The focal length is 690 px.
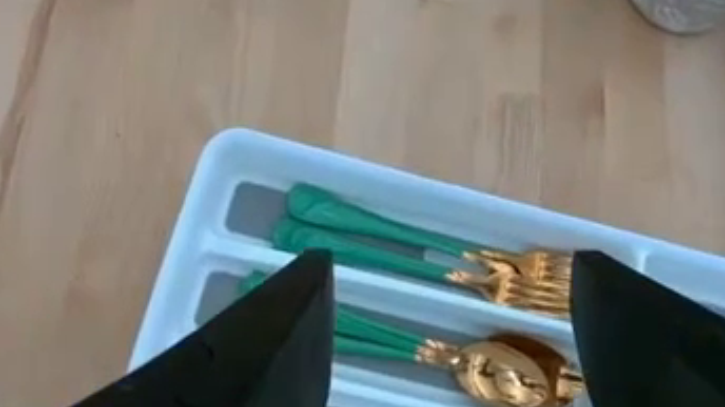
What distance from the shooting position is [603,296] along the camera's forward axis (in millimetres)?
91

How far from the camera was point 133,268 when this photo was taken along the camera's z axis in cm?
40.4

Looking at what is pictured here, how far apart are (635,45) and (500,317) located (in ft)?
0.782

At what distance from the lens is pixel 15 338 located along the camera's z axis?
0.386 metres

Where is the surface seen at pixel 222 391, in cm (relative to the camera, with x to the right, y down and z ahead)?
(-1.2, 1.7, 6.3)

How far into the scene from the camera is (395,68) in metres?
0.458

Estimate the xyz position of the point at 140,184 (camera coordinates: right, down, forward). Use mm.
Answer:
(-133, -12, 416)

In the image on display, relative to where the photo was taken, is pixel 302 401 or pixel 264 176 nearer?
pixel 302 401

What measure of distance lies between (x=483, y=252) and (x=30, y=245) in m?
0.267

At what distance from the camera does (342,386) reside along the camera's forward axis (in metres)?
0.392

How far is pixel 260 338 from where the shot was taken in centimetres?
7.3

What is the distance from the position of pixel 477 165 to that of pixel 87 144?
0.245m

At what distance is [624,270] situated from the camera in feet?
0.310

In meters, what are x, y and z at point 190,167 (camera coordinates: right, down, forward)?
(-0.105, -0.023, 0.423)

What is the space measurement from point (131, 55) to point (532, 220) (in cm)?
27.0

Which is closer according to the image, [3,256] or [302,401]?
[302,401]

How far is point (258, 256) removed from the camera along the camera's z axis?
394 mm

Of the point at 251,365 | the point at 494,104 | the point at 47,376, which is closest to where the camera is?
the point at 251,365

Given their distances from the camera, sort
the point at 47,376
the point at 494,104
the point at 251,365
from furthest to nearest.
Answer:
the point at 494,104, the point at 47,376, the point at 251,365

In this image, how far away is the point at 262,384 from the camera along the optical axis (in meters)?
0.065

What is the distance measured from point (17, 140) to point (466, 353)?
29.4 cm

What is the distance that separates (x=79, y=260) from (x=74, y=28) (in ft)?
0.489
